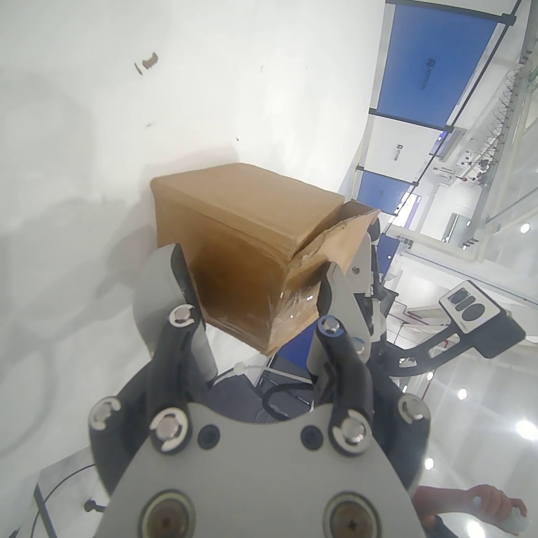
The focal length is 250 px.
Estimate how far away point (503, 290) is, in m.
4.142
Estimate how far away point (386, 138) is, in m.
3.431
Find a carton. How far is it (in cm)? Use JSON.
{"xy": [248, 244], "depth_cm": 10.4}
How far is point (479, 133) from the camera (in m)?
4.495
